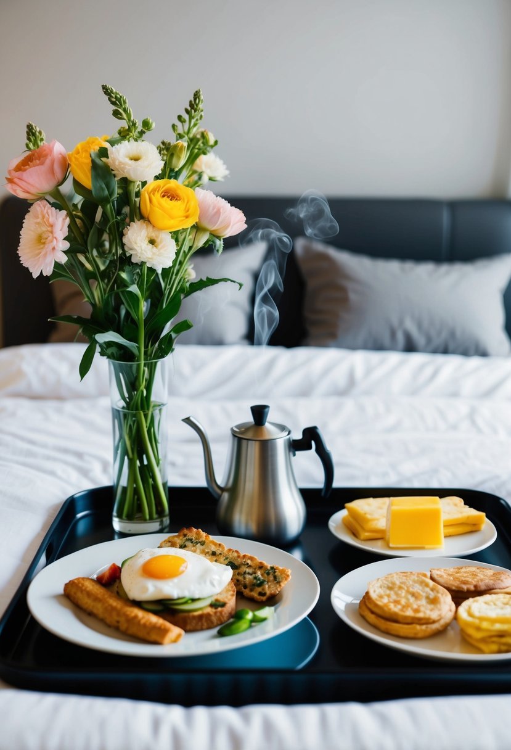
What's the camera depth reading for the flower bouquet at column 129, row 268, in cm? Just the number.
118.0
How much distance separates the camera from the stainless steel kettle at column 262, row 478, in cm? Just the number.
119.9
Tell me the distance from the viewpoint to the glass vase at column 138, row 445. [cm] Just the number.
124.4
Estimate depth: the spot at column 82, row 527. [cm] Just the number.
133.0
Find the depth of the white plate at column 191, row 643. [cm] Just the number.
101.0
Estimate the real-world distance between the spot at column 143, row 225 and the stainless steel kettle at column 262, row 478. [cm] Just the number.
29.1
